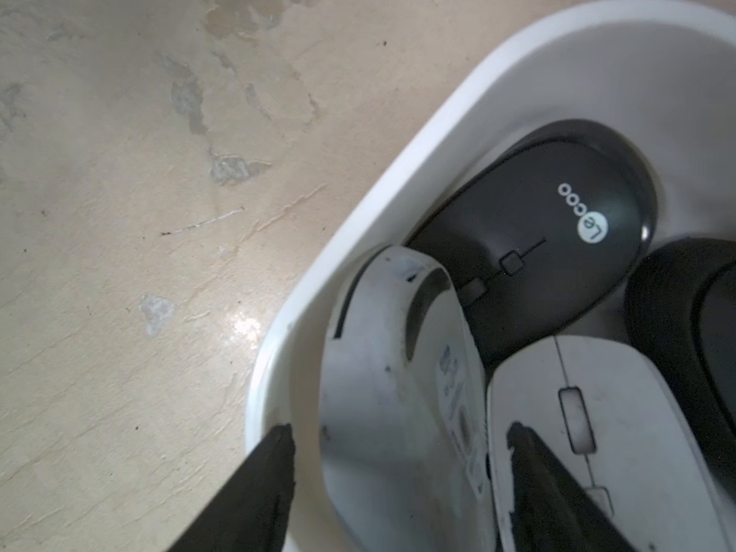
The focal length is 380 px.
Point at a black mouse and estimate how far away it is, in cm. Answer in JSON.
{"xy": [538, 235], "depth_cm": 12.6}
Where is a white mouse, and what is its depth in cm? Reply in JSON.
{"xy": [579, 388], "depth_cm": 11.9}
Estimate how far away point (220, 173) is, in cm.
17.3
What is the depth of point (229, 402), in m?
0.17
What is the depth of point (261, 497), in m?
0.07
